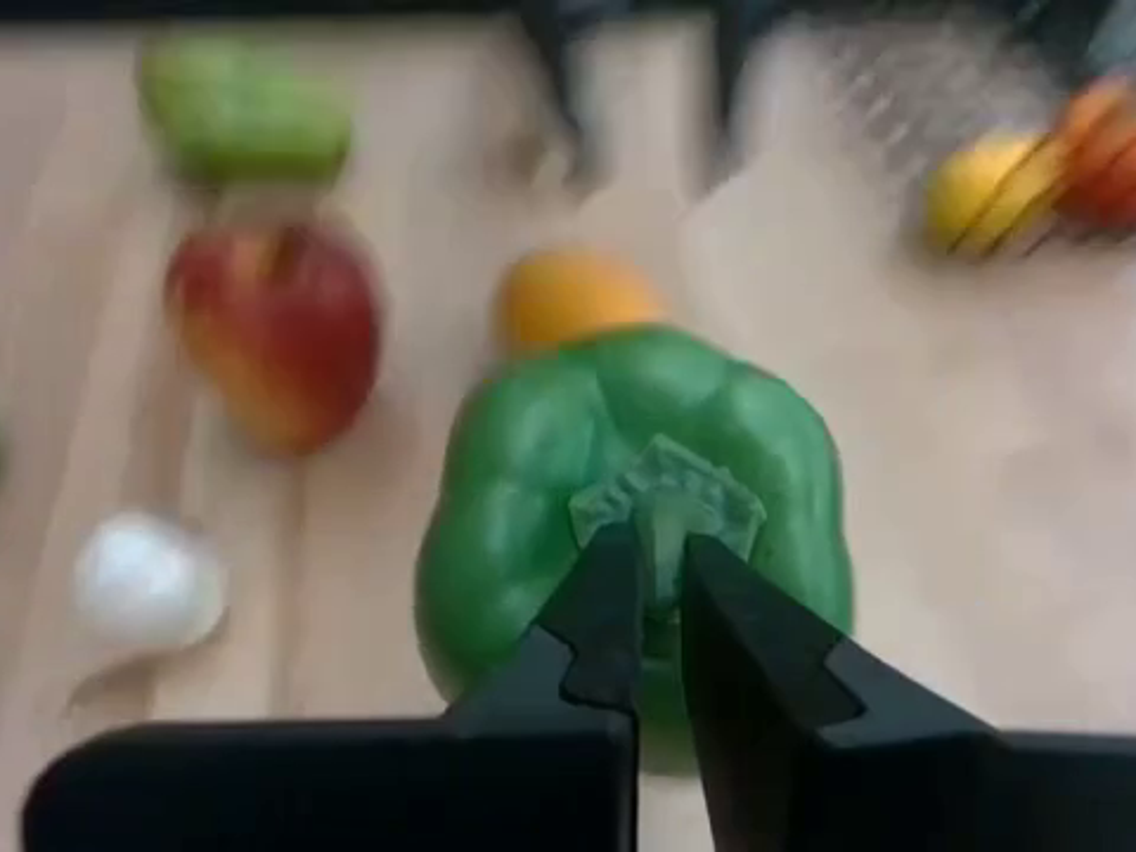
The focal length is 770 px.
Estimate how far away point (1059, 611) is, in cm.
29.3
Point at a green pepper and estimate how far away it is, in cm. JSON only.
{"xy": [247, 121], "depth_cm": 37.5}
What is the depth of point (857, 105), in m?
0.487
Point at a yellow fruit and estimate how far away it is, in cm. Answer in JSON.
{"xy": [573, 294], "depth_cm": 30.2}
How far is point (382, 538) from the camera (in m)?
0.292
